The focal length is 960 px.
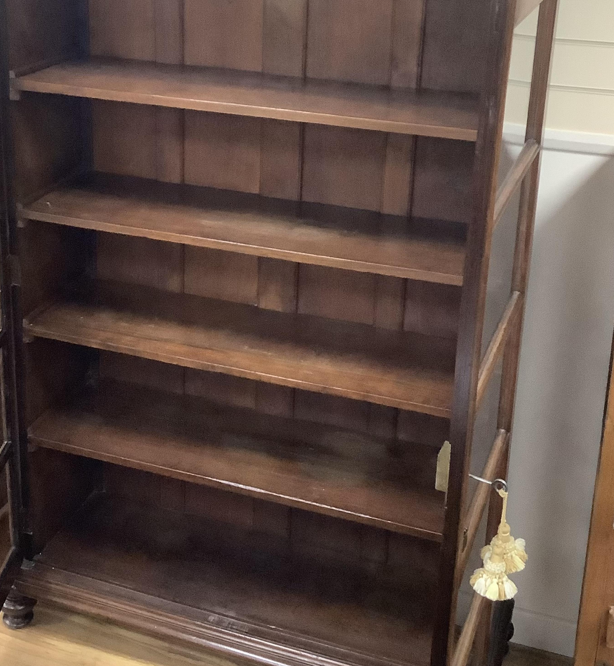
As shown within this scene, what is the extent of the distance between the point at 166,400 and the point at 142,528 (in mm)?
323

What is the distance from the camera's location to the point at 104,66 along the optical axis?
1.88 metres

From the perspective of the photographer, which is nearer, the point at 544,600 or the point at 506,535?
the point at 506,535

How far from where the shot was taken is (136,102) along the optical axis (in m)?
1.76

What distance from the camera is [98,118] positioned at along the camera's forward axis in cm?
204

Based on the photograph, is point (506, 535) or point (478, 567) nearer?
point (506, 535)

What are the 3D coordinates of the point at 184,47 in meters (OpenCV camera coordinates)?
(-0.25, -0.58, 1.91)

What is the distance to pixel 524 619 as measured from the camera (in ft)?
7.57

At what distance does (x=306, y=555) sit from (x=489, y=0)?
1289mm

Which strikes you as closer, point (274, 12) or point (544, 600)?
point (274, 12)

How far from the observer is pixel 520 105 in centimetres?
159

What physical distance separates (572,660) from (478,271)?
127cm

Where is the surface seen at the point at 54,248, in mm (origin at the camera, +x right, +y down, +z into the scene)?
(-542, -182, 2026)

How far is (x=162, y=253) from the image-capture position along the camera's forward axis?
2116 mm

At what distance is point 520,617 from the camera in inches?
90.9

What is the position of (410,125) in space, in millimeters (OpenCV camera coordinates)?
(168, -335, 1542)

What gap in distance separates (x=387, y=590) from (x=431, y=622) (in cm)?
13

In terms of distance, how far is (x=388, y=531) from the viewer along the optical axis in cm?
218

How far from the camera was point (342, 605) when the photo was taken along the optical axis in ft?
6.85

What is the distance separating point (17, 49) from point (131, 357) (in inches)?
30.3

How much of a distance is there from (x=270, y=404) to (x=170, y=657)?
0.61 m
